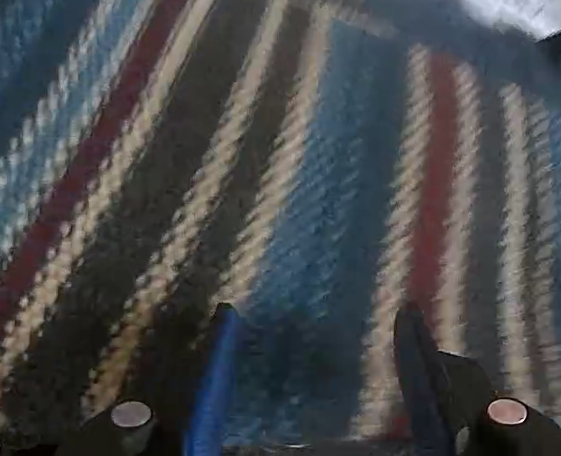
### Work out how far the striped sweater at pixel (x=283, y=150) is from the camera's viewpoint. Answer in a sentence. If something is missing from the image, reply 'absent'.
Relative to the camera, the striped sweater at pixel (x=283, y=150) sits at a depth of 6.3 inches.

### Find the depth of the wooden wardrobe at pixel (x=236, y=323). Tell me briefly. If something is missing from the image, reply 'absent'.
absent

